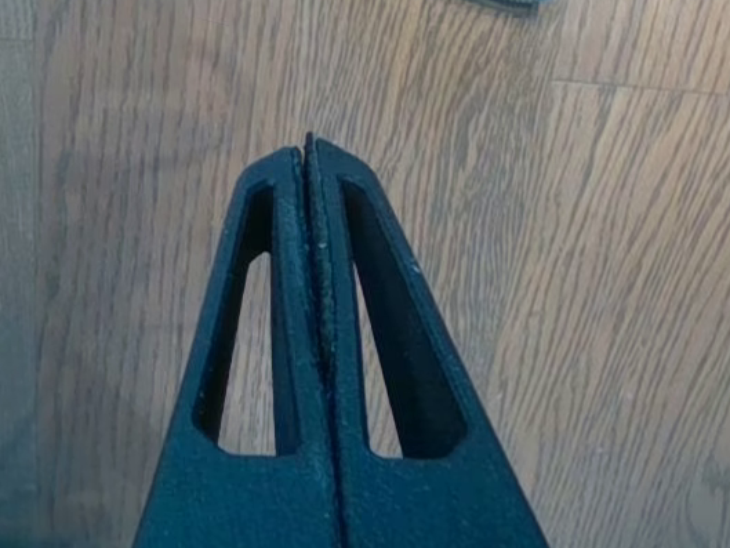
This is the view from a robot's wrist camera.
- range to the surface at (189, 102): 43.1 centimetres
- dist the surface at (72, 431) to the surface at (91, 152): 17.1 centimetres
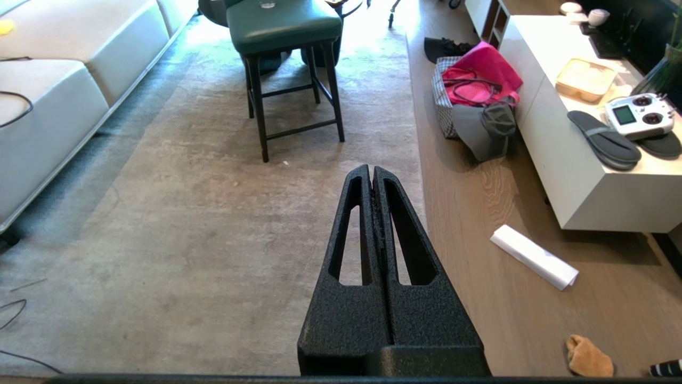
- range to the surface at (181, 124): 188.3 centimetres
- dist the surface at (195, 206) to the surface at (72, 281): 51.4 centimetres
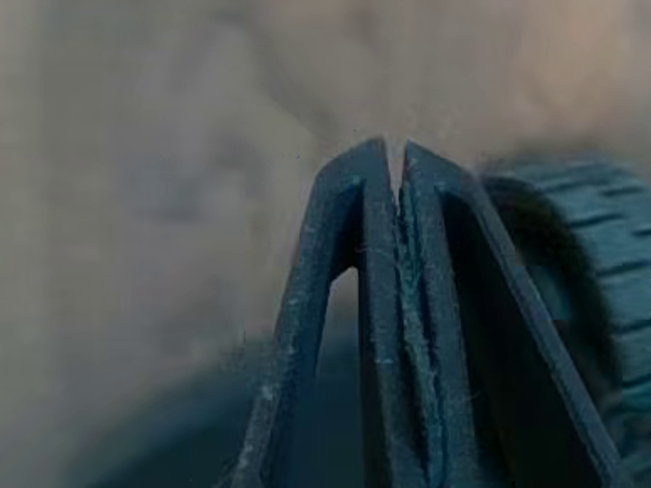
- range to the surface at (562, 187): 47.3 centimetres
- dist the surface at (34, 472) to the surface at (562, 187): 31.8 centimetres
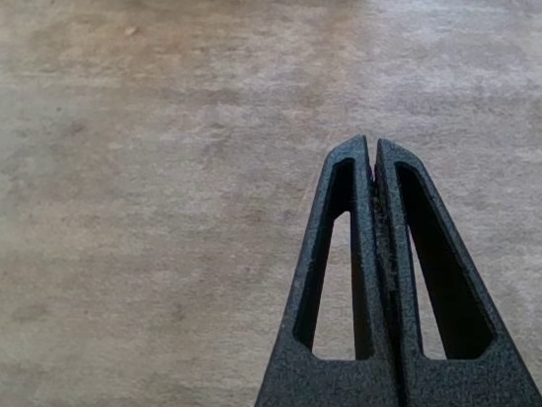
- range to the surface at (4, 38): 128.7 centimetres
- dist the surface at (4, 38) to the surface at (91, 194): 48.5 centimetres
